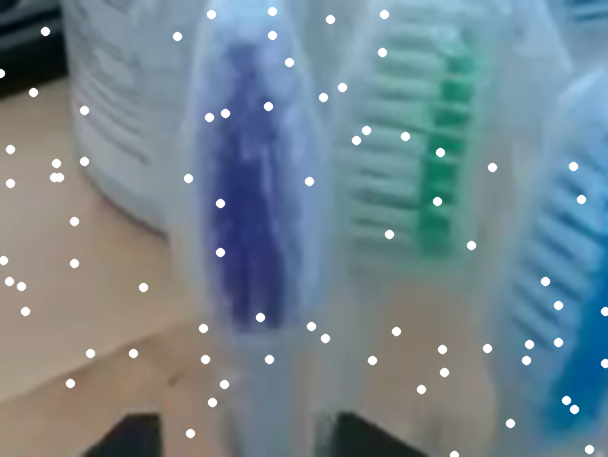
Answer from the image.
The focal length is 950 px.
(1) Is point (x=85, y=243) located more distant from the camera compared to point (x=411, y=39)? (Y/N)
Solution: Y.
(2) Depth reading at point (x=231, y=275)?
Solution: 0.098 m.
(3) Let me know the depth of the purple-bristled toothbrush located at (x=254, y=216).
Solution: 0.096 m.
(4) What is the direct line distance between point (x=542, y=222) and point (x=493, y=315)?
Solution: 0.012 m.
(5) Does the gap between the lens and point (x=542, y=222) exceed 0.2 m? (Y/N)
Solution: N.
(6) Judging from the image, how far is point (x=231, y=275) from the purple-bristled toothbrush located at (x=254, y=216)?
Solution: 0.007 m.
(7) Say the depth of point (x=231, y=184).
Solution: 0.096 m.
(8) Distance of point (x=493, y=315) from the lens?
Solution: 0.102 m.
